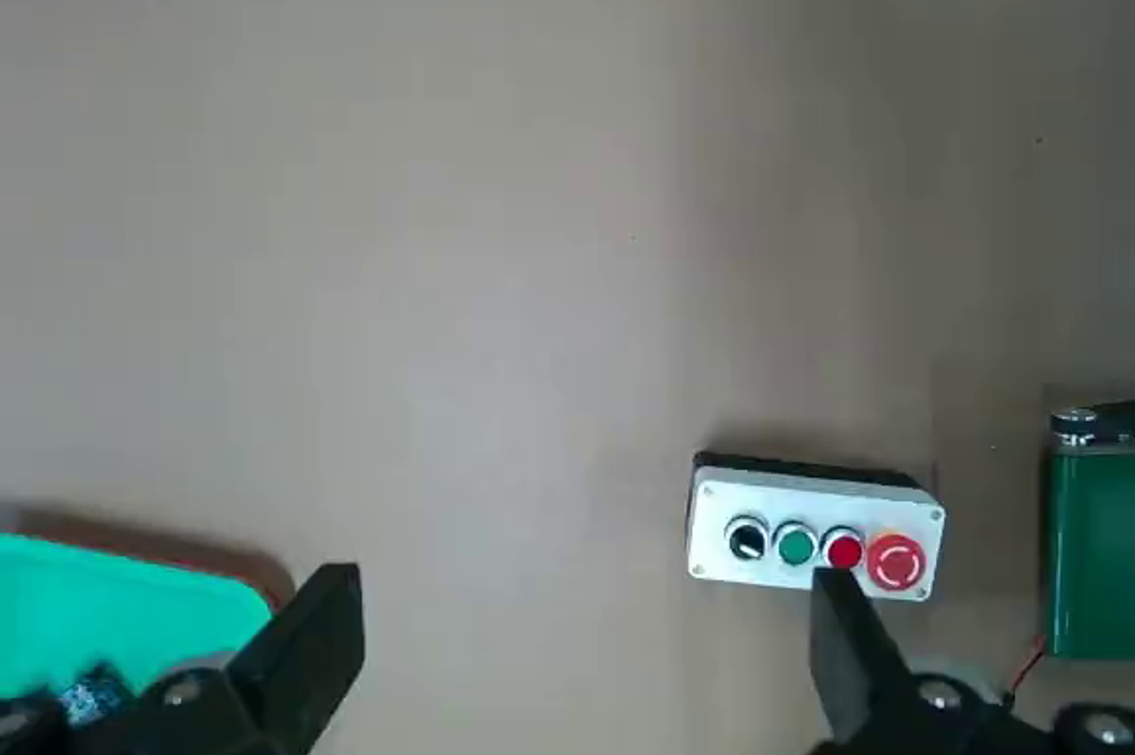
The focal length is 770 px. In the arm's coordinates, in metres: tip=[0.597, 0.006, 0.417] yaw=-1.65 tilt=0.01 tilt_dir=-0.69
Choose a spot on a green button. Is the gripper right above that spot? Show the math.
Green button: at (793, 545)
Going straight down, the gripper lands at: (627, 333)
Gap right in the image ≈ 0.113 m
Gap up in the image ≈ -0.135 m
Image right, in the arm's axes = (cos(yaw), sin(yaw)) = (cos(-1.65), sin(-1.65)) = (-0.079, -0.997)
Image up, in the arm's axes = (-sin(yaw), cos(yaw)) = (0.997, -0.079)
Move = gap right × image right + gap up × image up = 0.113 × (-0.079, -0.997) + (-0.135) × (0.997, -0.079) = (-0.144, -0.102) m
New position = tip + move = (0.597, 0.006) + (-0.144, -0.102) = (0.453, -0.096) m
Length of the move = √((-0.144)² + (-0.102)²) = 0.176 m
Lined up (within 0.02 m)? 0.176 ≥ 0.02, so no
